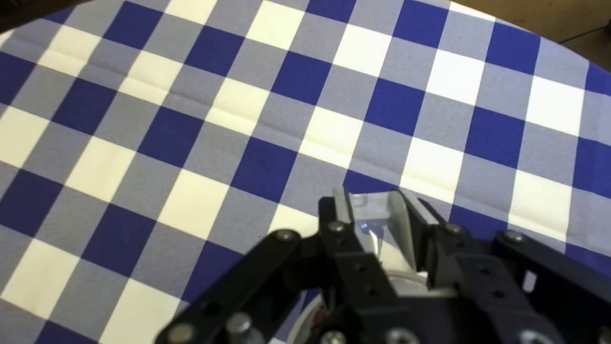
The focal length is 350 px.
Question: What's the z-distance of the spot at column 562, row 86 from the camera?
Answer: Somewhere near 28.8 cm.

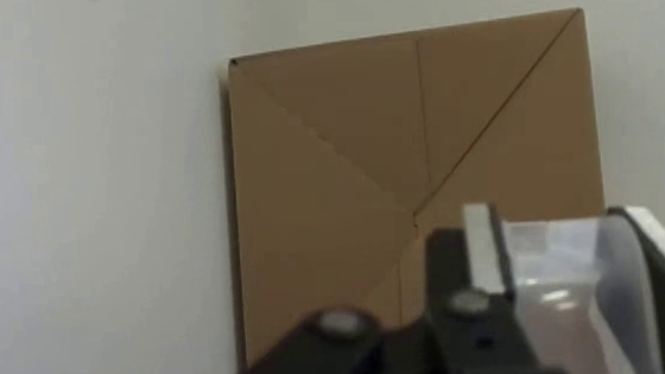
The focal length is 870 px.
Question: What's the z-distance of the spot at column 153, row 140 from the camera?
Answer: Somewhere near 101.4 cm.

